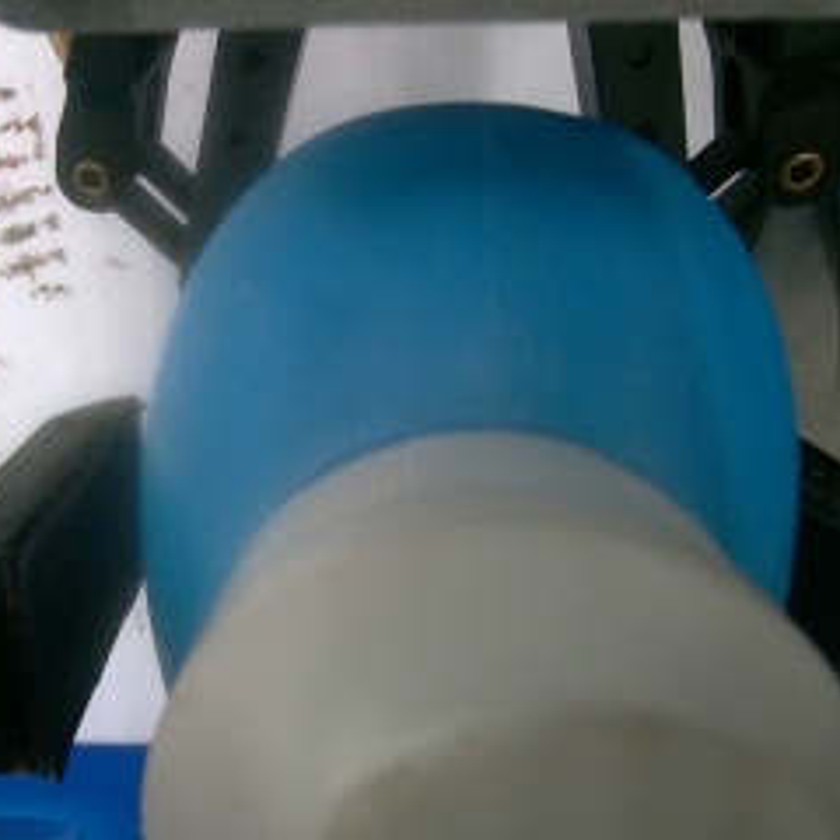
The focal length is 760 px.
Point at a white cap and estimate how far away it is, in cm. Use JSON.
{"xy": [495, 663], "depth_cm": 4.7}
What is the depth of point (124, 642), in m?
0.312
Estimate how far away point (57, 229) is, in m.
0.264
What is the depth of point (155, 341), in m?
0.272
